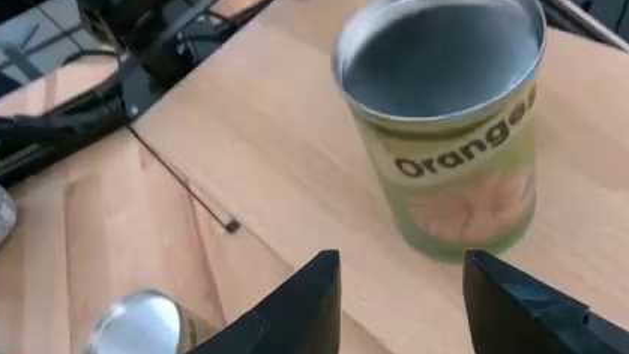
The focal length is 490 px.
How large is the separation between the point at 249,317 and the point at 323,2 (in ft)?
1.034

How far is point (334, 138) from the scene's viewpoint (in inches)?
10.87

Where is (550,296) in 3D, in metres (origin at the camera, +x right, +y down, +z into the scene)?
(0.039, 0.020, 0.076)

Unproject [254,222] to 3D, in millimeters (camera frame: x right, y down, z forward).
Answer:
(-31, 24, 262)

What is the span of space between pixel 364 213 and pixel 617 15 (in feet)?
5.672

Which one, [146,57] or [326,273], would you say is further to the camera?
[146,57]

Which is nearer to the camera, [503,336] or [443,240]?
[503,336]

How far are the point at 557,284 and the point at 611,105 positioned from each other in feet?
0.324

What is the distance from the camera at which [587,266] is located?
191 mm

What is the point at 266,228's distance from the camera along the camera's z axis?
257 millimetres

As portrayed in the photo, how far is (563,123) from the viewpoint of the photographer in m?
0.231

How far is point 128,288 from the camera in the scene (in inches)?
18.04

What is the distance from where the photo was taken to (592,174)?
21.2 centimetres

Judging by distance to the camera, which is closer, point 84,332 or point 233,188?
point 233,188

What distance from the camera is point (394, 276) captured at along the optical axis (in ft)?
0.716

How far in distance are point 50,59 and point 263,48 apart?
1.384 m

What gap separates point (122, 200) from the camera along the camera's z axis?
1.727ft
